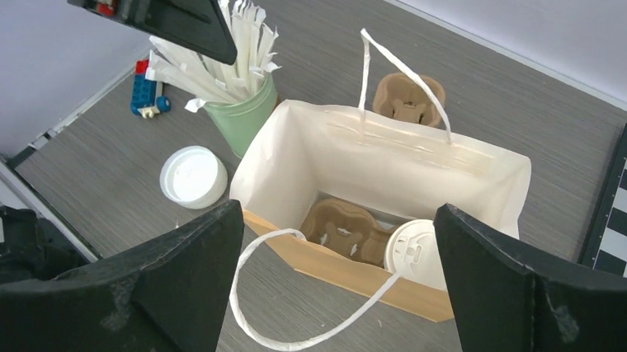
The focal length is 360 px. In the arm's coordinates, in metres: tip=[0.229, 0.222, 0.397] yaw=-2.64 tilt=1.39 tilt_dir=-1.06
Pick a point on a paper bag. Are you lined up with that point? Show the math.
Paper bag: at (399, 167)
Where the gripper would land if lowered vertically: (358, 319)
Error right in the image ≈ 0.049 m
Error up in the image ≈ 0.124 m
Image right, in the arm's axes = (cos(yaw), sin(yaw)) = (cos(-2.64), sin(-2.64)) = (-0.877, -0.481)
Image up, in the arm's axes = (-sin(yaw), cos(yaw)) = (0.481, -0.877)
Move = error right × image right + error up × image up = 0.049 × (-0.877, -0.481) + 0.124 × (0.481, -0.877) = (0.017, -0.132) m
Goal = tip + move = (0.229, 0.222) + (0.017, -0.132) = (0.246, 0.090) m
Distance to move = √(0.017² + (-0.132)²) = 0.133 m
Lined up (within 0.02 m)? 0.133 ≥ 0.02, so no
